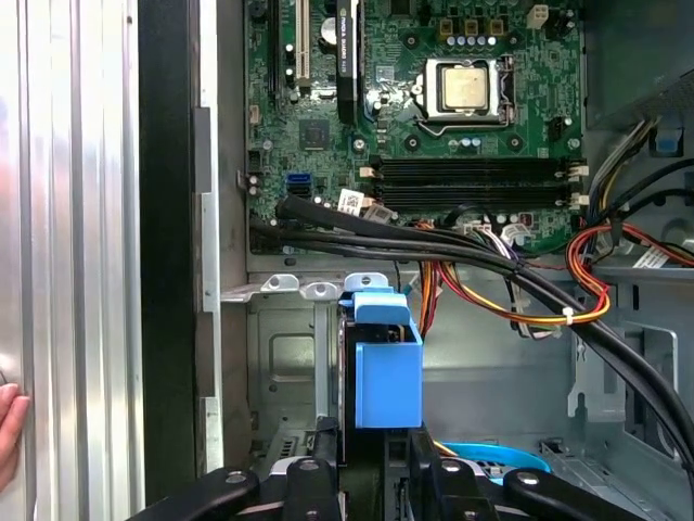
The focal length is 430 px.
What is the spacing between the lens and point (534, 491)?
3.88 inches

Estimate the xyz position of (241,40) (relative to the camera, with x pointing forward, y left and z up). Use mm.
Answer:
(302, 75, 159)

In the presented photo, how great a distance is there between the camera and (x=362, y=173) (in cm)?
29.0

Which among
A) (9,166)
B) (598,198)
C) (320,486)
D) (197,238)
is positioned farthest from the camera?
(9,166)

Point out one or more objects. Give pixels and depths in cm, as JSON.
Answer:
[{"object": "disk", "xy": [386, 369], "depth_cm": 12.6}]

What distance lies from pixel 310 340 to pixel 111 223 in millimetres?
176

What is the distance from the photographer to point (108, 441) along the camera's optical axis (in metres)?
0.325

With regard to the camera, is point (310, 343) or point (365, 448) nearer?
point (365, 448)

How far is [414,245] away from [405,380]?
124mm

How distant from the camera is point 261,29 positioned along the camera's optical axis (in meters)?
0.307

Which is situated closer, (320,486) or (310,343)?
(320,486)

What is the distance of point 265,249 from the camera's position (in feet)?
0.983

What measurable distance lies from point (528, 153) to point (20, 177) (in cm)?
38.2

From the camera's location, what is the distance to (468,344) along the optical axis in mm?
327

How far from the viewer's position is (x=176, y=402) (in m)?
0.152

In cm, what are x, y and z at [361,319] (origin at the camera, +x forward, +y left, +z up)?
(12.9, -0.4, -1.6)

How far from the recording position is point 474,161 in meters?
0.305

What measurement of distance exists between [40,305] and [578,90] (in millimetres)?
434
